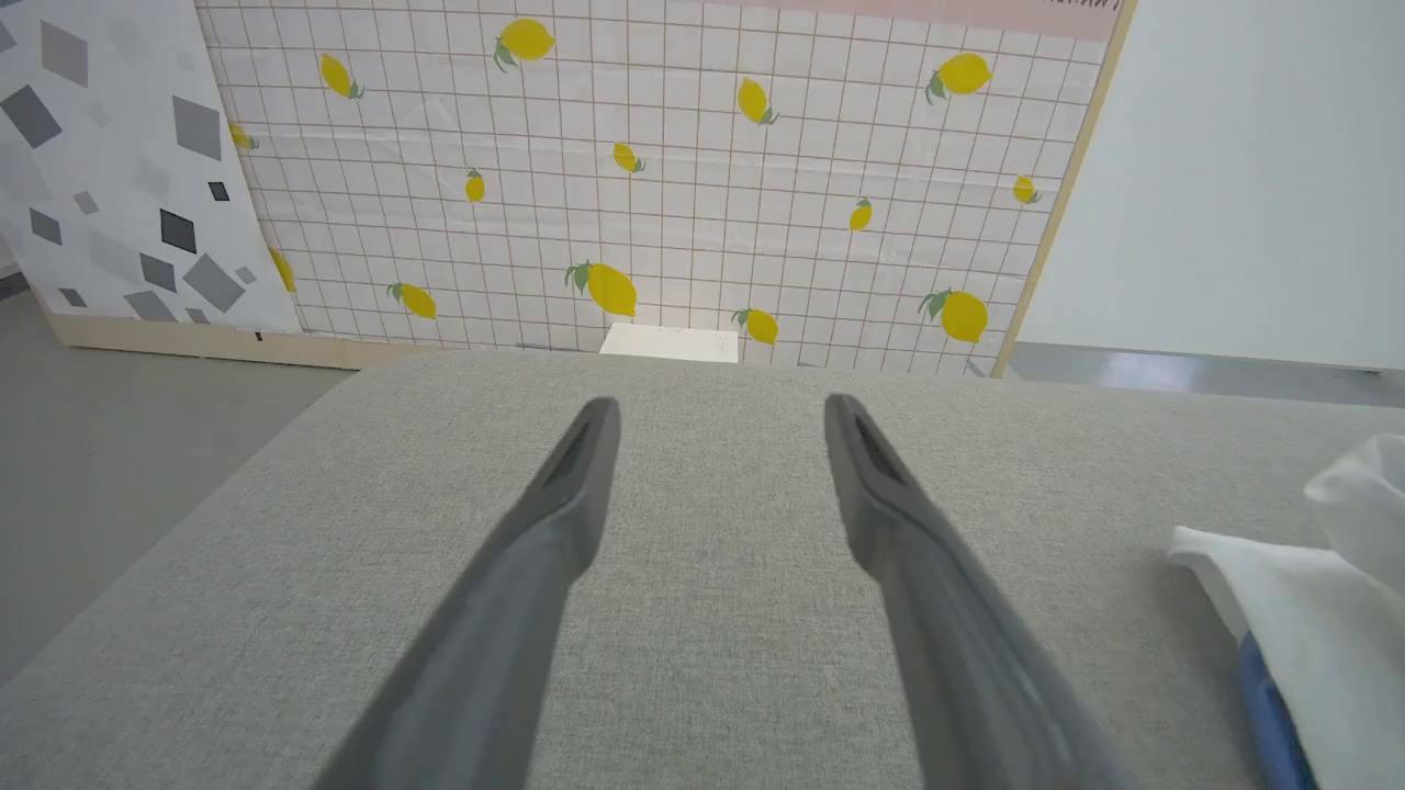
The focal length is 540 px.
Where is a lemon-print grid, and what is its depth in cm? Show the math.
Pixel: (358, 173)
Endpoints: (245, 154), (1051, 202)
Apparent size = sqrt((1051 - 245)^2 + (202 - 154)^2) = 807 px
True size: about 123.1 cm
Distance from the camera = focal length * true size / apparent size = 540 * 123.1 / 807 = 82.4 cm
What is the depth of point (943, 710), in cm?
6.5
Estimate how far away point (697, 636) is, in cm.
21.1
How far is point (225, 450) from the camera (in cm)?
82.2
